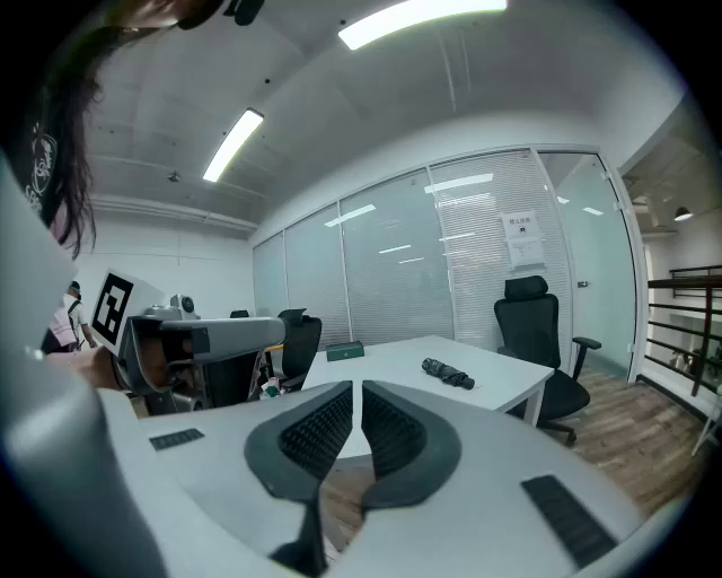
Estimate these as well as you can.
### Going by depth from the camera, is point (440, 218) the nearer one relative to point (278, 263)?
Yes

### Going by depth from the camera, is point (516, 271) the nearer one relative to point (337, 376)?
No

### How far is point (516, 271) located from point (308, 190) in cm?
Around 256 cm

